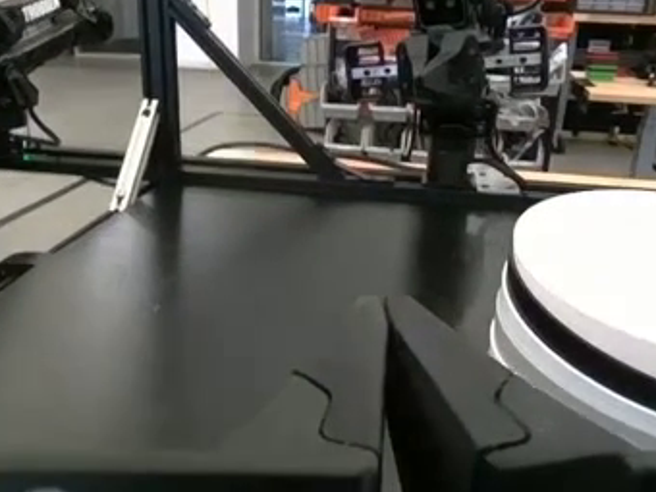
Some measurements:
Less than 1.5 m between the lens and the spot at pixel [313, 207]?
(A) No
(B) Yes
(B)
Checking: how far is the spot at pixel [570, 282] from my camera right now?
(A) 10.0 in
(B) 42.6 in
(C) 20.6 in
(A)
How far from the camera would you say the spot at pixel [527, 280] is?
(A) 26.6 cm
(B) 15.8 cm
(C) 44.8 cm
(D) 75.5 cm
(A)
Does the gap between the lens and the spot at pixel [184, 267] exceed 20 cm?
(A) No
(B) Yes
(B)
